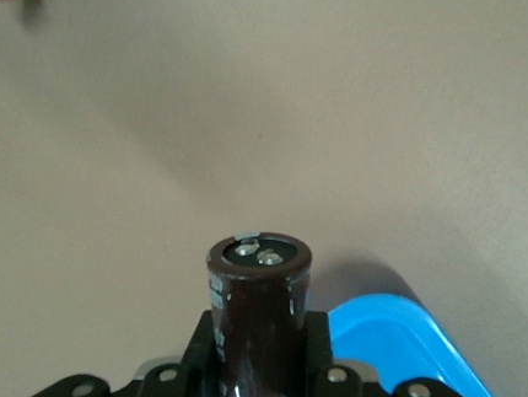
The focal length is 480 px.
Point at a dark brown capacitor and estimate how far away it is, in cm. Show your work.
Position in the image: (258, 272)
Opposite edges: (217, 347), (302, 347)
Apparent span = 302 - 217 = 85 px
True span ~ 2.4 cm
Distance from the camera = focal length * true span / apparent span = 480 * 2.4 / 85 = 13.6 cm
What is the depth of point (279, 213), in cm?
28.9
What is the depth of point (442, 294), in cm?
28.9
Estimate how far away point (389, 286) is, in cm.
29.2
